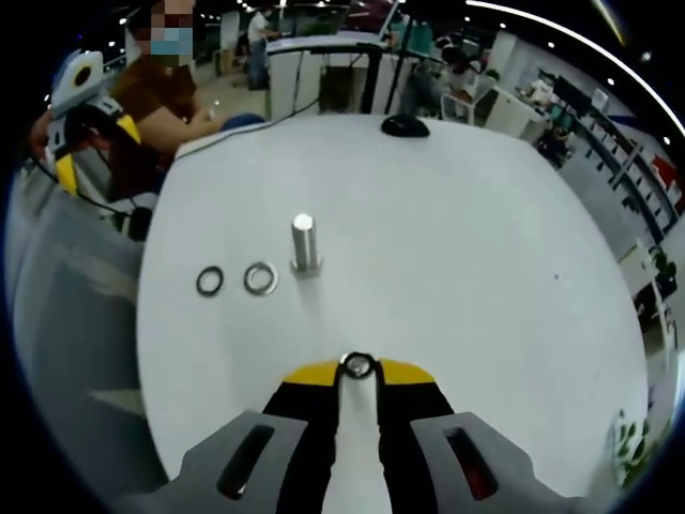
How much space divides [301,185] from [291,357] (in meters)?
0.215

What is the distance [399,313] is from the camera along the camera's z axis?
0.211 metres

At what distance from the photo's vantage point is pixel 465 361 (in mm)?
190

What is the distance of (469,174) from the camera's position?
0.368 meters

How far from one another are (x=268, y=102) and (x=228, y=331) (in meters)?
2.910

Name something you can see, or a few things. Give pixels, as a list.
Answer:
- small washer (358,366)

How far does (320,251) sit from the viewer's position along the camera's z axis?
0.238 meters

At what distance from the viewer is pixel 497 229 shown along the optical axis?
29.7cm

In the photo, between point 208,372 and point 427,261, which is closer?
point 208,372

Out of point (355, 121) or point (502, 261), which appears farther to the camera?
point (355, 121)

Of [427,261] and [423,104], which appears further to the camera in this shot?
[423,104]

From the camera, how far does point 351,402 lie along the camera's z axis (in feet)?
0.537

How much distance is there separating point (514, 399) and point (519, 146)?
822 millimetres

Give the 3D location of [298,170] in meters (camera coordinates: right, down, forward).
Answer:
(-0.076, -0.132, 0.305)

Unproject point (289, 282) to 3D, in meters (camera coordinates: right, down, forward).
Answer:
(-0.059, 0.020, 0.215)

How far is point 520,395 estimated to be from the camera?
0.555 ft

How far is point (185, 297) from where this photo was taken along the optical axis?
0.190 m

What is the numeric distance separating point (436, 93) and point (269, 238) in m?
1.998
